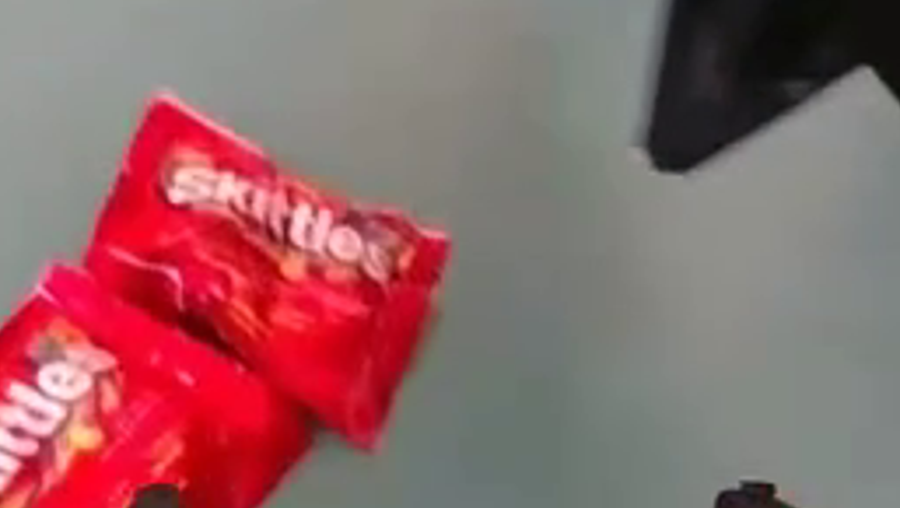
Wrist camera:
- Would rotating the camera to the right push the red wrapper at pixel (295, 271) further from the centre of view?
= yes
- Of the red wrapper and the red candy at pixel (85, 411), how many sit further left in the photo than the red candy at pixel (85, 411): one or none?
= none
